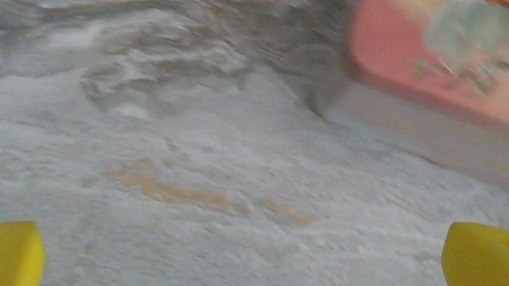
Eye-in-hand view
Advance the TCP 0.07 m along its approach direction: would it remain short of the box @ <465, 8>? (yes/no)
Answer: Yes.
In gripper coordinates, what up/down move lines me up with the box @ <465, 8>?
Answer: Up: 0.026 m.
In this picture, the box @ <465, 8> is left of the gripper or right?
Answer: right
